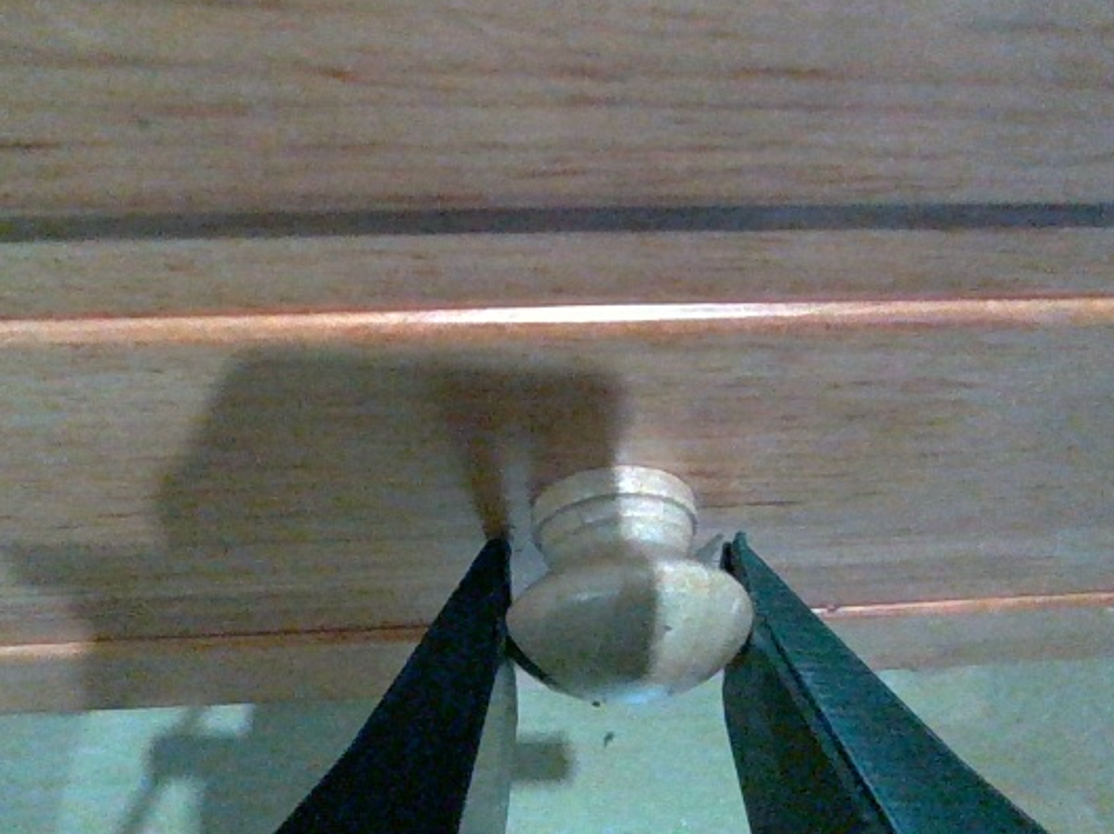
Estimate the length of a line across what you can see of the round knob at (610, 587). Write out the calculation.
Physical span ≈ 2.3 cm
Edge pixels: (555, 485), (669, 694)
Span in pixels = √((669 - 555)² + (694 - 485)²) = 238 px
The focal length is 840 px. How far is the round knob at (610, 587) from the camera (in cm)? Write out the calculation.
Depth = focal length · physical span / span in pixels = 840 · 2.3 / 238 = 8.1 cm
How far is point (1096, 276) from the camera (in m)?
0.07
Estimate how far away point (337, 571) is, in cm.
9.9
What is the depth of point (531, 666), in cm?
7.9
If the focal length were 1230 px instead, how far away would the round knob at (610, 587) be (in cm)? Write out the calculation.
Depth = focal length · physical span / span in pixels = 1230 · 2.3 / 238 = 11.9 cm
